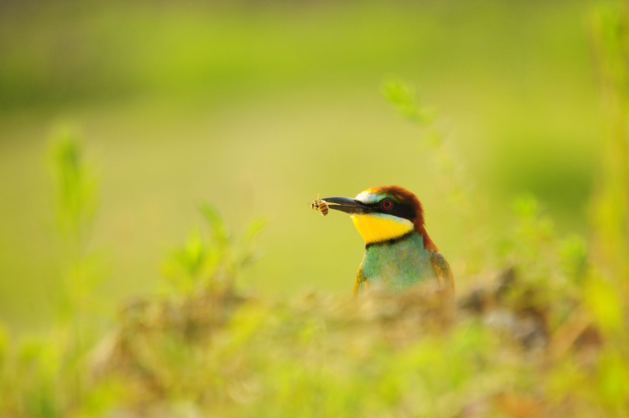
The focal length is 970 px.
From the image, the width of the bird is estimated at 0.065 metres.
